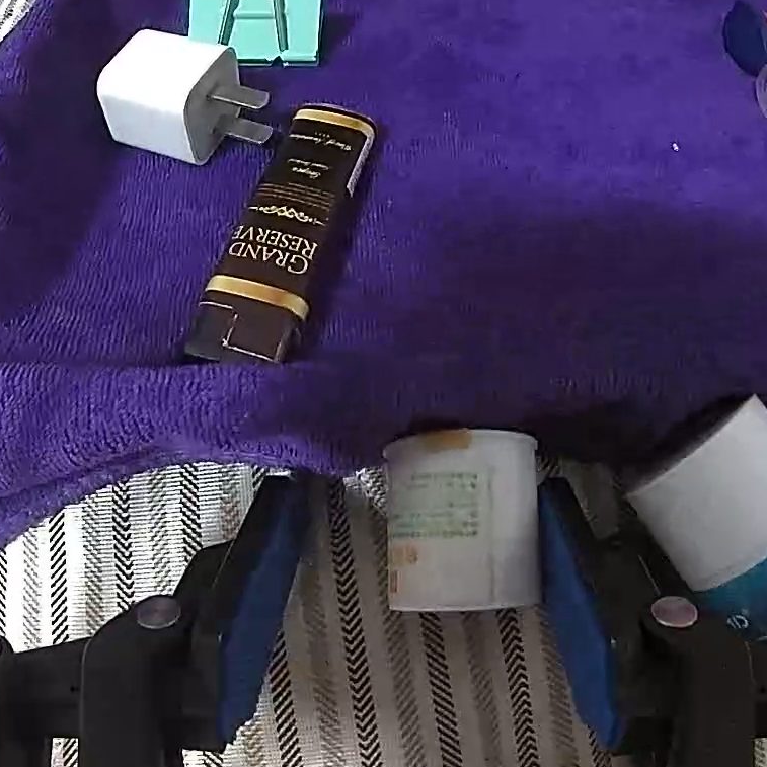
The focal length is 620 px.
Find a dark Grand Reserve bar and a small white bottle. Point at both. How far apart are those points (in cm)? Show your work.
Dark Grand Reserve bar: at (281, 235), depth ≈ 13.4 cm
Small white bottle: at (463, 524), depth ≈ 10.1 cm
Offset across the image ≈ 6.5 cm
Depth offset = 13.4 − 10.1 = 3.3 cm
Distance = √(offset across the image² + depth offset²) = √(6.5² + 3.3²) = 7.3 cm
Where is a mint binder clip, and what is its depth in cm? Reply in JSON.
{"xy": [257, 12], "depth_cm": 16.5}
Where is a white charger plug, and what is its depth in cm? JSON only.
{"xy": [169, 95], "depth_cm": 13.2}
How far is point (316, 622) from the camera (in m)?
0.115
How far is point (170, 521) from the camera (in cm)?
12.0
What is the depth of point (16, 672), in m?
0.064
